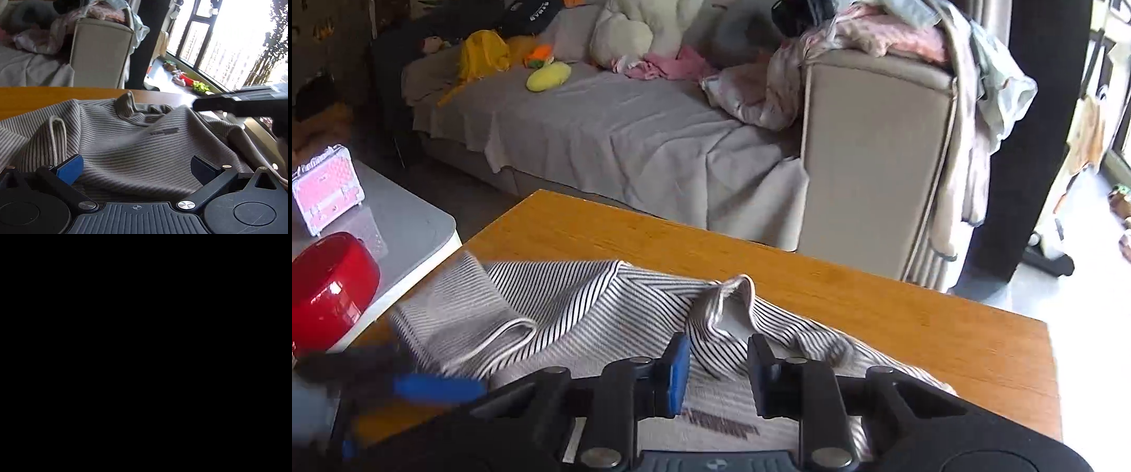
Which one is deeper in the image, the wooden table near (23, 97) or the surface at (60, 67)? the surface at (60, 67)
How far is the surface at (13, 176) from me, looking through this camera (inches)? 2.8 inches
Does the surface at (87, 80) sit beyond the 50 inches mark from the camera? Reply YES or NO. NO
